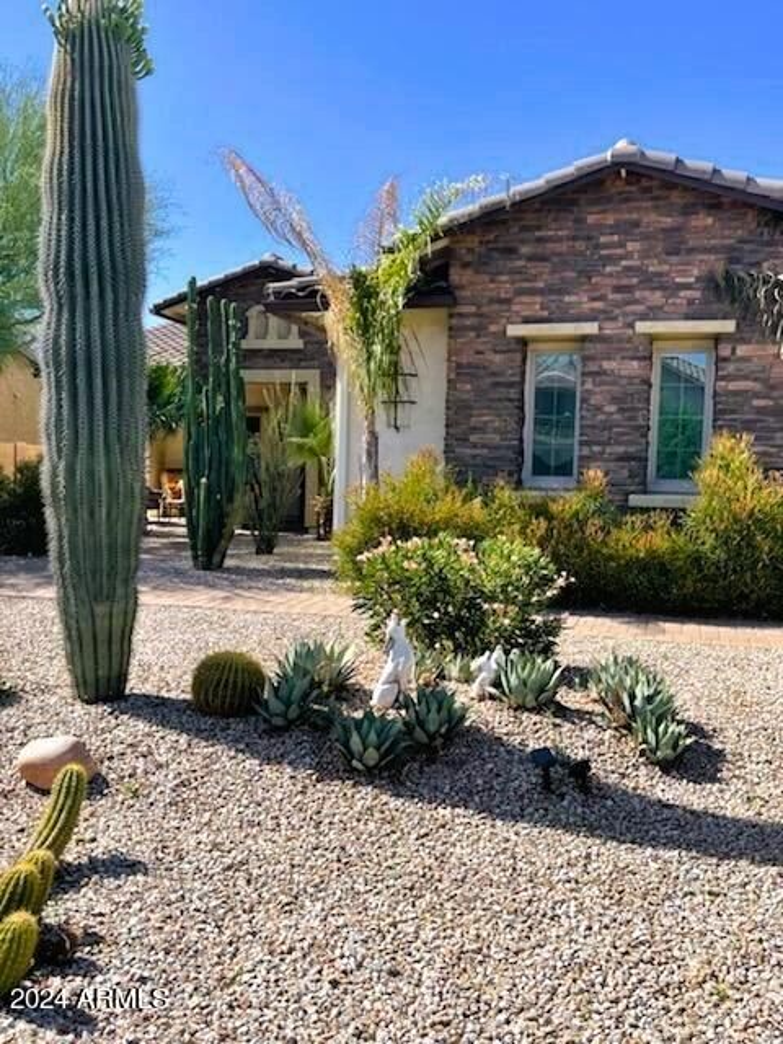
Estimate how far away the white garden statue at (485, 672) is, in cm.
537.7
